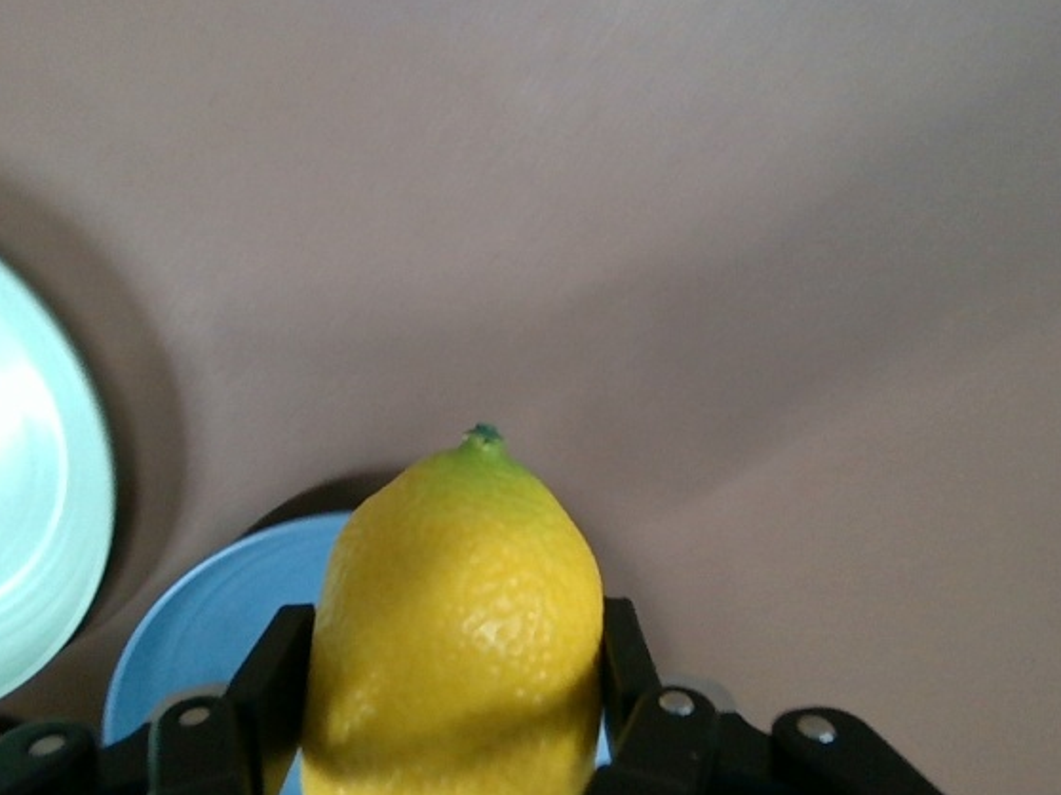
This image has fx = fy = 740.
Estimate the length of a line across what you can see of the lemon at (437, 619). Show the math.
Real size ~ 5.4 cm
Edge pixels: (316, 619), (601, 619)
Size in the image = 601 - 316 = 285 px
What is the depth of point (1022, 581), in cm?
27.9
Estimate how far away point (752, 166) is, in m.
0.24
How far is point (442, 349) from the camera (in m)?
0.26
